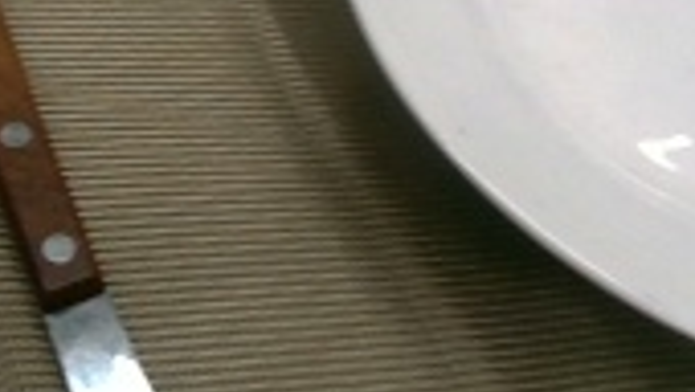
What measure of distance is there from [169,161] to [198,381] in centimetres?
5.0

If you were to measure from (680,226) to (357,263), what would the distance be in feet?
0.215

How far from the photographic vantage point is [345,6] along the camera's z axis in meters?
0.231

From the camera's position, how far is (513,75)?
0.199 metres

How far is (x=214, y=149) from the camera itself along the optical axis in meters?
0.201

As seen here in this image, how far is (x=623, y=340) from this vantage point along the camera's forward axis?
0.202 m

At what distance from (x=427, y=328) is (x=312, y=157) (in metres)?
0.047

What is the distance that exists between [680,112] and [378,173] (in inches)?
3.20

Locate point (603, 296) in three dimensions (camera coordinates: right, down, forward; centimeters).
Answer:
(5.6, 2.2, 20.6)

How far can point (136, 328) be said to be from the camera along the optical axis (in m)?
0.177

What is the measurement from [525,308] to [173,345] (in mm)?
77

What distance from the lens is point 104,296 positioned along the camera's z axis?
176 mm

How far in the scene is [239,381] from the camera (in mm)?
177

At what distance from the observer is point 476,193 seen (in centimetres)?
21.2

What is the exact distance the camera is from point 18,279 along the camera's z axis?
0.578ft

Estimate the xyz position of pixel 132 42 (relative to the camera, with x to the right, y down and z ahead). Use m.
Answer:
(-0.052, -0.037, 0.210)

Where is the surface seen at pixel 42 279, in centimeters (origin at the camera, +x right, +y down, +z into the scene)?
(-5.9, 1.6, 16.8)

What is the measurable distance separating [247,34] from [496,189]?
0.083 meters
